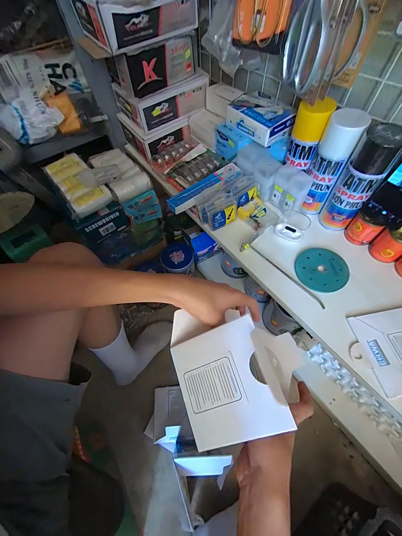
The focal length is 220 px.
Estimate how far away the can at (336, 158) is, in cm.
44.9
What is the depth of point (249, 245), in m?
0.444
